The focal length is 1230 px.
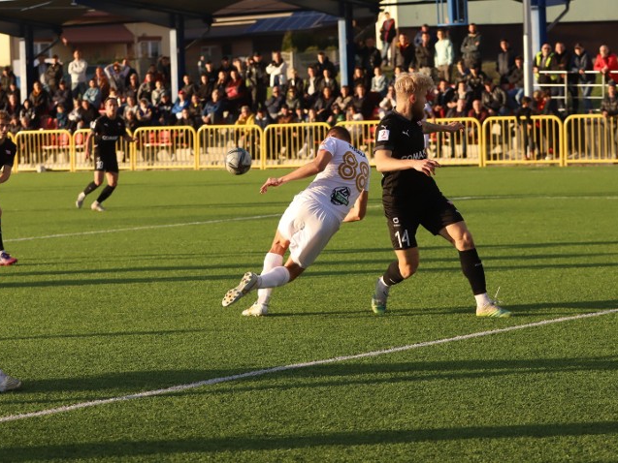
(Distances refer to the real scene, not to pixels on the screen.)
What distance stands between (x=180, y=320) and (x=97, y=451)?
3.64 meters

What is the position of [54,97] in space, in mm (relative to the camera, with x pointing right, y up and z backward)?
(-7425, 3926, -35848)

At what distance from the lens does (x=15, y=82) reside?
37.2 meters

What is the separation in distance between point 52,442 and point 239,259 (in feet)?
23.9

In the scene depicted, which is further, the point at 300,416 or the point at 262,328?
the point at 262,328

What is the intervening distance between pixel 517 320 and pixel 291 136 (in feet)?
71.1

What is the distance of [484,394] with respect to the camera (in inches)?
249

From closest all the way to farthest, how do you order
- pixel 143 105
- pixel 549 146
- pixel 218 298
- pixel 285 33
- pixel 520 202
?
pixel 218 298
pixel 520 202
pixel 549 146
pixel 143 105
pixel 285 33

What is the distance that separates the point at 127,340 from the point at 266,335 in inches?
36.2

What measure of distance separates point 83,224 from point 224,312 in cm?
867

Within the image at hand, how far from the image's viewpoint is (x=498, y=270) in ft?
37.2

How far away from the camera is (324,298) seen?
9.88 m

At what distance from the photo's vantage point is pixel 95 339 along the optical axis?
323 inches

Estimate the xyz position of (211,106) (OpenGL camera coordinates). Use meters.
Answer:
(-2.53, 3.27, -32.07)

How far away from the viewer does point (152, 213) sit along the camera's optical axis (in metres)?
19.0

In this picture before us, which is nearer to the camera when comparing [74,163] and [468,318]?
[468,318]

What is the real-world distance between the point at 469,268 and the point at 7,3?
2853cm

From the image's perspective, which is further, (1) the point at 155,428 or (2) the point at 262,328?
(2) the point at 262,328

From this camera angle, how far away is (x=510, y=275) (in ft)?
36.0

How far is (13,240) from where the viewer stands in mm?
15384

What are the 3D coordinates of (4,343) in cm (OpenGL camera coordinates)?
(-201, -74, -808)

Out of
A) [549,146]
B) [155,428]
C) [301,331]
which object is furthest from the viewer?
[549,146]

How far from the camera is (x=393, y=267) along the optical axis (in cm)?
914
